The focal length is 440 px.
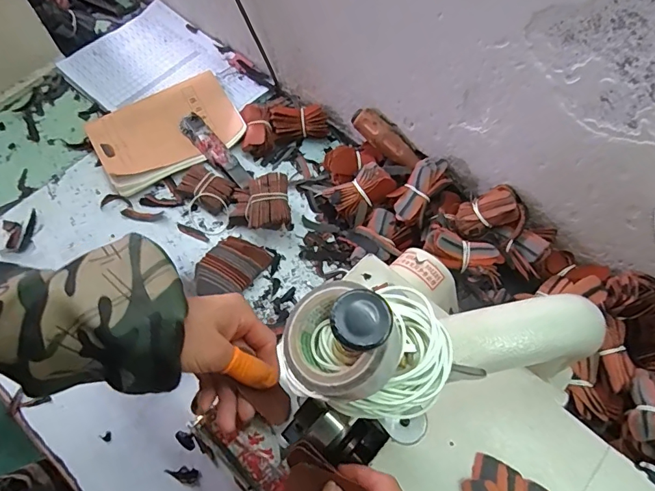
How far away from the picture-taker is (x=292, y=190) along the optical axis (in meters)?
0.62

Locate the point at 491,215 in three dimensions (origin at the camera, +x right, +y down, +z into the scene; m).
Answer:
(0.184, -0.033, 0.495)

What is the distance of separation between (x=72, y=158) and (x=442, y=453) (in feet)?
2.02

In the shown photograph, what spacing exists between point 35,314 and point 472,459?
1.081ft

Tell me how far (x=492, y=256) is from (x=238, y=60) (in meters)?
0.49

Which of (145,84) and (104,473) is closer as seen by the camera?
(104,473)

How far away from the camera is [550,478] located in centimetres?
33.9

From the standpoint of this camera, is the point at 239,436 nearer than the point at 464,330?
No

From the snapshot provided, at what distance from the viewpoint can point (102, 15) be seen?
772 mm

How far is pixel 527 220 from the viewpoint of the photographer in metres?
0.51

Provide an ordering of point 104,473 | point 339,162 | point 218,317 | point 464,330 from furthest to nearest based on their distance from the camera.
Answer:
point 339,162, point 104,473, point 218,317, point 464,330

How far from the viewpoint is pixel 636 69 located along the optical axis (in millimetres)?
327

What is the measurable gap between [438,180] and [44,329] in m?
0.41

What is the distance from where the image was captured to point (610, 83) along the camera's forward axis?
347 millimetres

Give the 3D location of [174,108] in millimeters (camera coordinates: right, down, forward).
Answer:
(-222, -200, 642)

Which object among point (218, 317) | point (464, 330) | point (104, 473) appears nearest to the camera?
point (464, 330)

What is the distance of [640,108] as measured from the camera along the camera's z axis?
344mm

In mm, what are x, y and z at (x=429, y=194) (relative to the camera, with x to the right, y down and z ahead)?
(121, -60, 522)

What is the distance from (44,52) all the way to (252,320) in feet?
2.06

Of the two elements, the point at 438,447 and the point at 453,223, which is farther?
the point at 453,223

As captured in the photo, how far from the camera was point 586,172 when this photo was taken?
1.375 ft

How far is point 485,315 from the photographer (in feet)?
0.92

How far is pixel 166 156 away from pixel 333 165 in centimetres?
23.4
